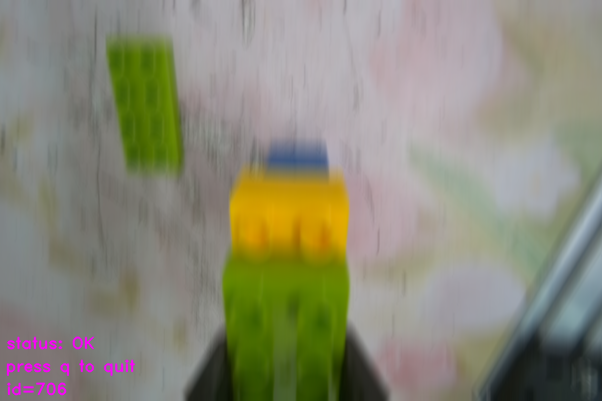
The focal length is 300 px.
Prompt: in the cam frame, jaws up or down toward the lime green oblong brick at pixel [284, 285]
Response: up

